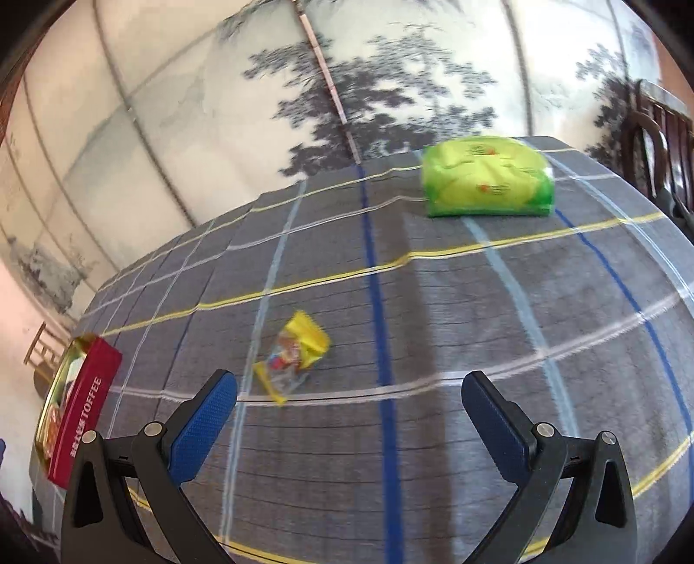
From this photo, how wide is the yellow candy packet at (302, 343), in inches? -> 1.2
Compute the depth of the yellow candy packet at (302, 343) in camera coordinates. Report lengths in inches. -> 6.6
